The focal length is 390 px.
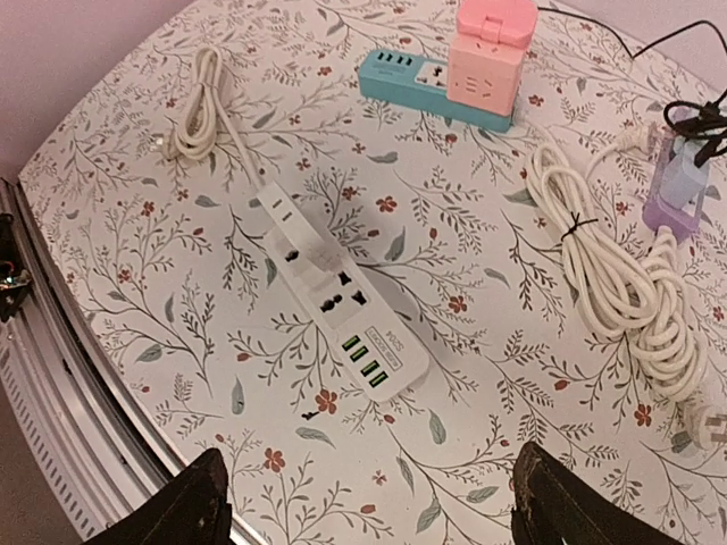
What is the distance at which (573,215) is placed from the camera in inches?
10.59

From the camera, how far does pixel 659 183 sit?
0.891ft

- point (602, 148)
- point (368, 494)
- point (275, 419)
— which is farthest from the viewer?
point (602, 148)

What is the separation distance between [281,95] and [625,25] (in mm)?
469

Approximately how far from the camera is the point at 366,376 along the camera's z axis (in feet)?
0.82

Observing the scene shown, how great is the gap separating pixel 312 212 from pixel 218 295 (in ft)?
0.36

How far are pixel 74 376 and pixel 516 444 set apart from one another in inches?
16.37

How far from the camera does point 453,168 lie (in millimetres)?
333

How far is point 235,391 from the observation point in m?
0.29

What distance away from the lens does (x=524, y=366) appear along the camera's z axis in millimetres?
266

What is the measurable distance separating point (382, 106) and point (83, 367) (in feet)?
1.34

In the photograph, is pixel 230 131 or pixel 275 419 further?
pixel 230 131

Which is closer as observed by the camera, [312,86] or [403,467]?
[403,467]

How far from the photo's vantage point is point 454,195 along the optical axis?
0.32 meters

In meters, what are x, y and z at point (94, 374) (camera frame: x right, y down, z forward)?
(-0.269, 0.103, 0.312)

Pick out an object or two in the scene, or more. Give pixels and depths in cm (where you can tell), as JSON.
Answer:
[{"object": "coiled white cord", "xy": [613, 261]}, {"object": "purple strip", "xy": [668, 216], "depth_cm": 25.9}, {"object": "white strip", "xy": [342, 300], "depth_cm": 27.2}, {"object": "plug", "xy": [707, 426]}]

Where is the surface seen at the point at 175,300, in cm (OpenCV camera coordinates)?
(-17.3, 2.7, 32.5)

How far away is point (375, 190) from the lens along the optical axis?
0.34 meters
